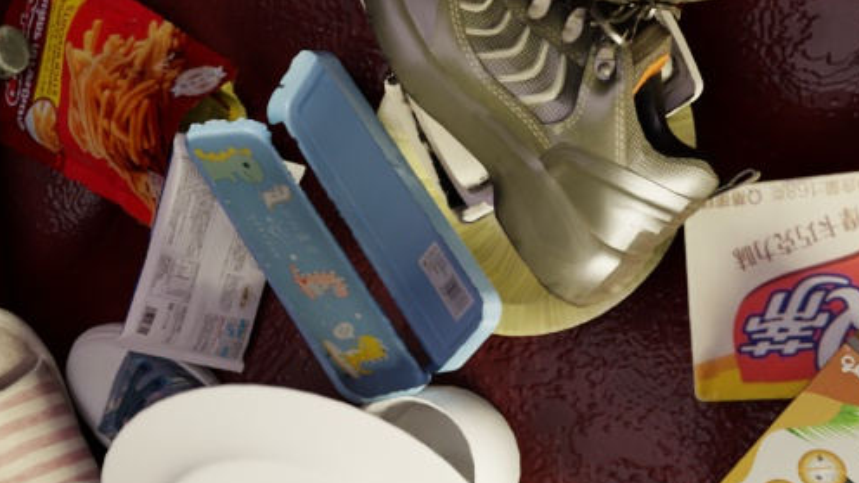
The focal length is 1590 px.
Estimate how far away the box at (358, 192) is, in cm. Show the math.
Opposite edges: (276, 89), (458, 369)
Physical size ≈ 18.5 cm
Size in the image = √((458 − 276)² + (369 − 89)²) = 334 px
Distance = focal length × physical size ÷ size in the image = 1590 × 18.5 ÷ 334 = 88.1 cm
